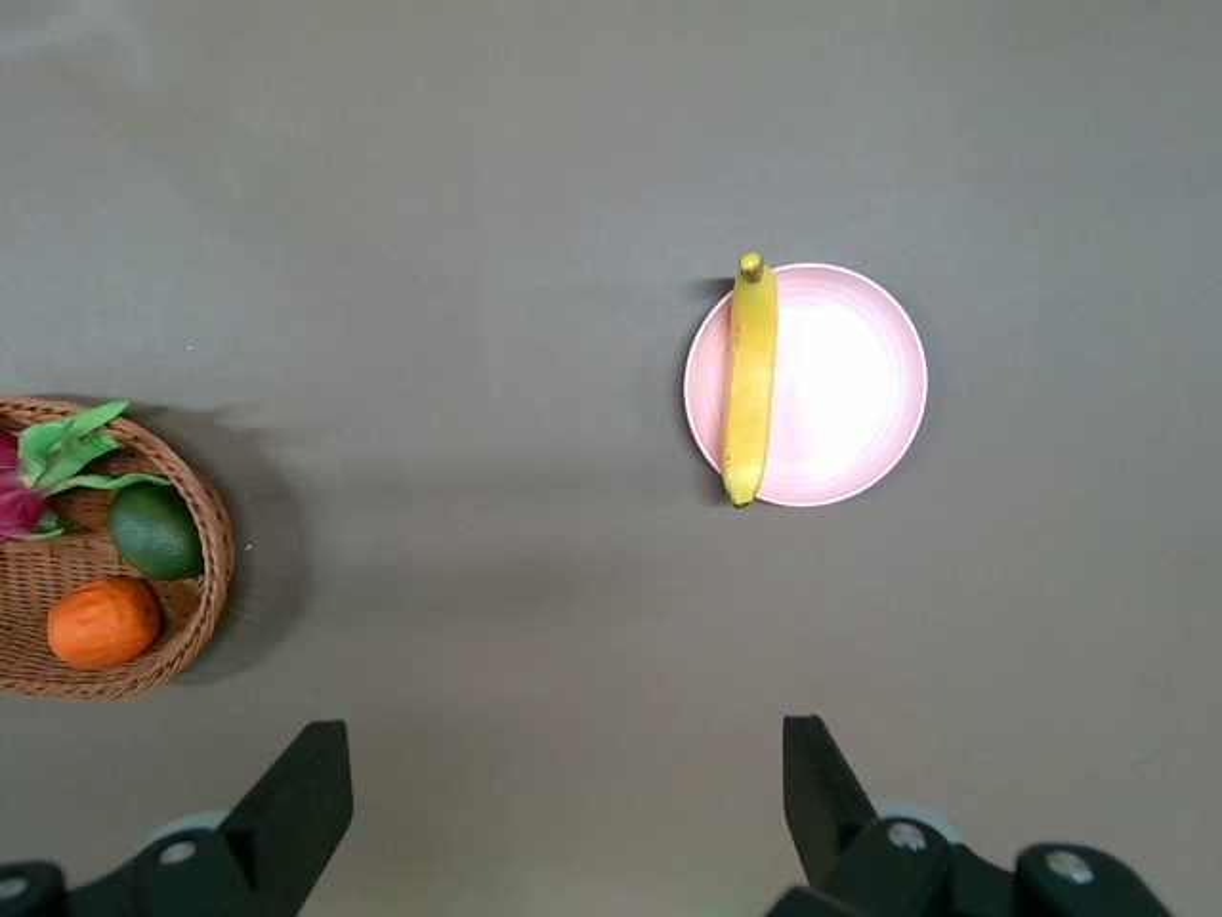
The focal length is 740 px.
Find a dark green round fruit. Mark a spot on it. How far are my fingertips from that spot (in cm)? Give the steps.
Where the fingertips would meet: at (566, 730), depth ≈ 16.4 cm
Dark green round fruit: at (149, 524), depth ≈ 57.3 cm
Forward = object depth - fingertip depth = 57.3 - 16.4 = 40.9 cm
Right of the fingertips ≈ -35.3 cm
Down from the fingertips ≈ -1.1 cm
Straight-line distance = √(forward² + right² + down²) = √(40.9² + (-35.3)² + (-1.1)²) = 54.0 cm
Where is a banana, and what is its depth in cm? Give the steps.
Location: (753, 306)
Opposite edges: (743, 505), (758, 253)
Apparent size = √((758 - 743)² + (505 - 253)²) = 252 px
Physical size ≈ 18.9 cm
Distance from the camera = focal length · physical size / apparent size = 740 · 18.9 / 252 = 55.5 cm
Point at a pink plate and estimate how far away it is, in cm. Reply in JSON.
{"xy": [850, 386], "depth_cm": 61.2}
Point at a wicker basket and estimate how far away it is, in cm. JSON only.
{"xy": [41, 572], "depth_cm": 64.2}
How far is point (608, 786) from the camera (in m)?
0.673
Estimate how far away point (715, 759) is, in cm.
66.7
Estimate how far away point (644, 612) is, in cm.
65.2
